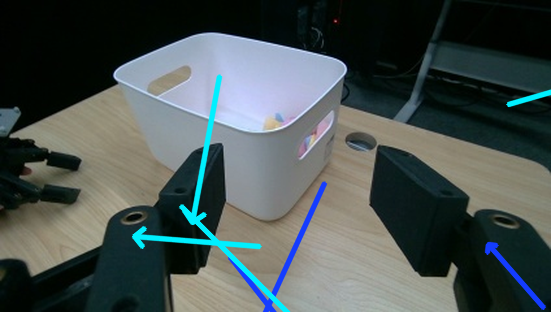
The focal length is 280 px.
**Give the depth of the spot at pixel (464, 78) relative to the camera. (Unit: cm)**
176.6cm

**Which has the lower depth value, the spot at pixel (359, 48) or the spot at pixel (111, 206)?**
The spot at pixel (111, 206)

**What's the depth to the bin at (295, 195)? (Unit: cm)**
33.9cm

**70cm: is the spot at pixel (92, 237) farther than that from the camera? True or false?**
False

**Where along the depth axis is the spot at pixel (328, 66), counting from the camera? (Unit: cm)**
36.0cm

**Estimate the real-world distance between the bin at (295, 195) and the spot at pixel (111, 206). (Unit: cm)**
25.2cm

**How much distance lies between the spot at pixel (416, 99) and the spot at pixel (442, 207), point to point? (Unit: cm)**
173.0cm

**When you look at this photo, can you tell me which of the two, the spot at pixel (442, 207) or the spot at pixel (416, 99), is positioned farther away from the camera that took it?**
The spot at pixel (416, 99)

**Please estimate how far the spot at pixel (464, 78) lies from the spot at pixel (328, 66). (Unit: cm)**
184.5cm

